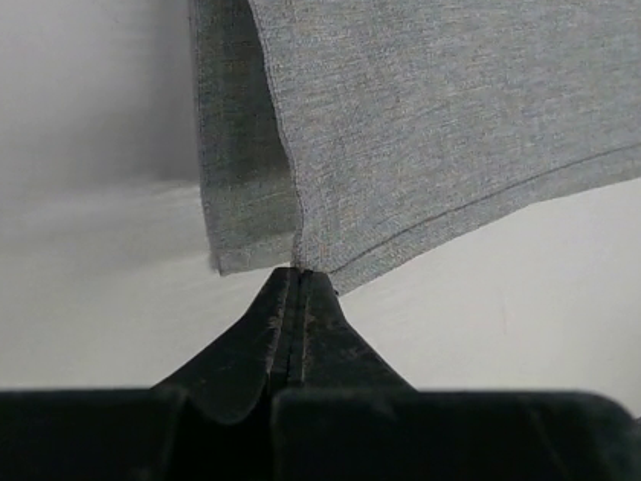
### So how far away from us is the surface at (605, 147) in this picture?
276 millimetres.

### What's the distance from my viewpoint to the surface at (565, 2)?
233 millimetres.

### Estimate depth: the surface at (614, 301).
352 millimetres.

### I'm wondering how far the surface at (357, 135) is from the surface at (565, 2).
107 millimetres.

